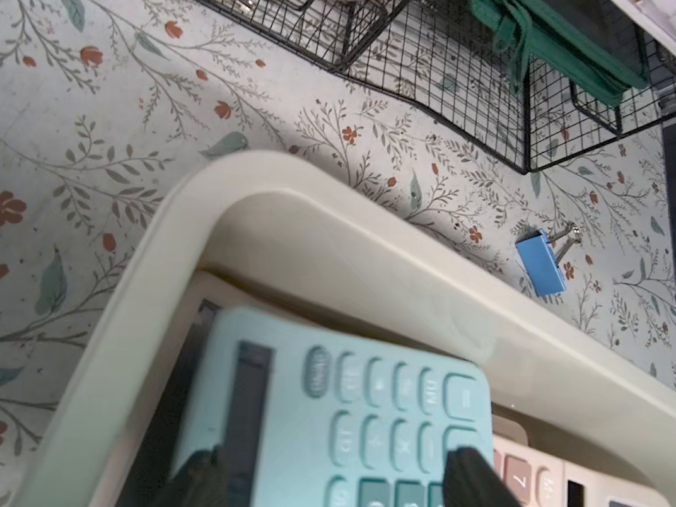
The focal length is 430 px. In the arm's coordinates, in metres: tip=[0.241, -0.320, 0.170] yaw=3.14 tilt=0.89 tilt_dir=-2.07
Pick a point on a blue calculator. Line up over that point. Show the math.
Blue calculator: pixel (335, 417)
Spot straight below the gripper: (260, 442)
Gap right in the image ≈ 0.026 m
Gap up in the image ≈ 0.005 m
Image right, in the arm's axes = (cos(yaw), sin(yaw)) = (cos(3.14), sin(3.14)) = (-1.000, 0.002)
Image up, in the arm's axes = (-sin(yaw), cos(yaw)) = (-0.002, -1.000)
Move = gap right × image right + gap up × image up = 0.026 × (-1.000, 0.002) + 0.005 × (-0.002, -1.000) = (-0.026, -0.005) m
New position = tip + move = (0.241, -0.320) + (-0.026, -0.005) = (0.215, -0.325) m
Length of the move = √((-0.026)² + (-0.005)²) = 0.026 m
Lined up to begin with (within 0.02 m)? 0.026 ≥ 0.02, so no
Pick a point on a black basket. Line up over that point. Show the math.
Black basket: pixel (407, 42)
Spot straight below the gripper: (260, 442)
Gap right in the image ≈ 0.166 m
Gap up in the image ≈ 0.272 m
Image right, in the arm's axes = (cos(yaw), sin(yaw)) = (cos(3.14), sin(3.14)) = (-1.000, 0.002)
Image up, in the arm's axes = (-sin(yaw), cos(yaw)) = (-0.002, -1.000)
Move = gap right × image right + gap up × image up = 0.166 × (-1.000, 0.002) + 0.272 × (-0.002, -1.000) = (-0.167, -0.272) m
New position = tip + move = (0.241, -0.320) + (-0.167, -0.272) = (0.074, -0.592) m
Length of the move = √((-0.167)² + (-0.272)²) = 0.319 m
Lined up to begin with (within 0.02 m)? 0.319 ≥ 0.02, so no
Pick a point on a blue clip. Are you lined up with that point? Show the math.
Blue clip: pixel (541, 263)
Spot straight below the gripper: (260, 442)
Gap right in the image ≈ 0.297 m
Gap up in the image ≈ 0.100 m
Image right, in the arm's axes = (cos(yaw), sin(yaw)) = (cos(3.14), sin(3.14)) = (-1.000, 0.002)
Image up, in the arm's axes = (-sin(yaw), cos(yaw)) = (-0.002, -1.000)
Move = gap right × image right + gap up × image up = 0.297 × (-1.000, 0.002) + 0.100 × (-0.002, -1.000) = (-0.297, -0.099) m
New position = tip + move = (0.241, -0.320) + (-0.297, -0.099) = (-0.056, -0.419) m
Length of the move = √((-0.297)² + (-0.099)²) = 0.313 m
Lined up (within 0.02 m)? 0.313 ≥ 0.02, so no
